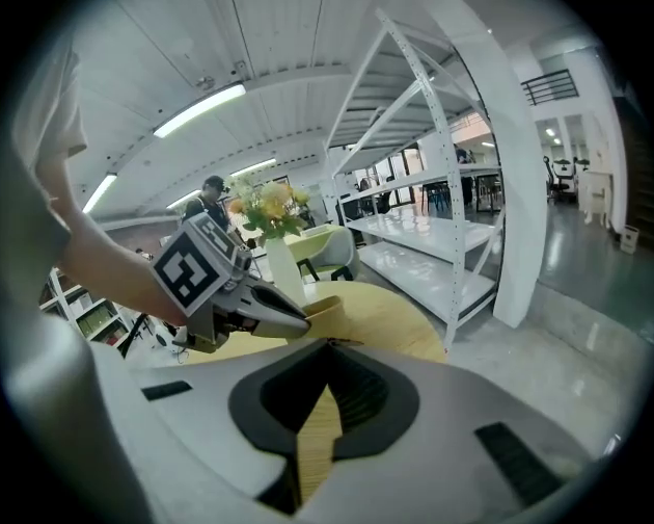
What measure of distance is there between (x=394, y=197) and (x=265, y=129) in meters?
5.434

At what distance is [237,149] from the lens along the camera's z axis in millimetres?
2725

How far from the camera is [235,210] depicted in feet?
1.105

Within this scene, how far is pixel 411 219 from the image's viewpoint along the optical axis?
1.566 m

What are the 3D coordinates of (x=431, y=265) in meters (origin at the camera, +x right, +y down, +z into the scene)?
(1.080, 0.043, 1.443)

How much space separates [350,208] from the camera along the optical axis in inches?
117.91

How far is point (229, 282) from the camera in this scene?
152 millimetres

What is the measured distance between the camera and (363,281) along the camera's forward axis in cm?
191.9

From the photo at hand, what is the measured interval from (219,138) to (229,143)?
345mm

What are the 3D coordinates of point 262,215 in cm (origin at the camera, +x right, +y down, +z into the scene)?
(-14.4, -10.2, 32.5)

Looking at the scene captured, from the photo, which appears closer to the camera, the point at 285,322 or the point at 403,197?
the point at 285,322

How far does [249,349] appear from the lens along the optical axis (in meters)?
0.344

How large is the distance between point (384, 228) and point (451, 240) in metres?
0.772

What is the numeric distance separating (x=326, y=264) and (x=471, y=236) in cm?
106.1

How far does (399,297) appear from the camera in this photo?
36.4cm

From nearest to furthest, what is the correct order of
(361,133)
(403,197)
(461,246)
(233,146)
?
1. (461,246)
2. (361,133)
3. (233,146)
4. (403,197)

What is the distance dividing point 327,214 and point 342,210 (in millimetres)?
2682

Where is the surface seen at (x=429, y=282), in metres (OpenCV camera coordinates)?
(0.891, 0.181, 1.217)

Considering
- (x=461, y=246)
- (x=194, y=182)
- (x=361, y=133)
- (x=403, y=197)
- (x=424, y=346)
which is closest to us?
(x=424, y=346)

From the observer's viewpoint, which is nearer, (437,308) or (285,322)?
(285,322)

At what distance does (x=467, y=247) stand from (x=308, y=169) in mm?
4963

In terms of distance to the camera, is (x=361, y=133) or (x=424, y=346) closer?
(x=424, y=346)

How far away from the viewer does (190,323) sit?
0.402 feet
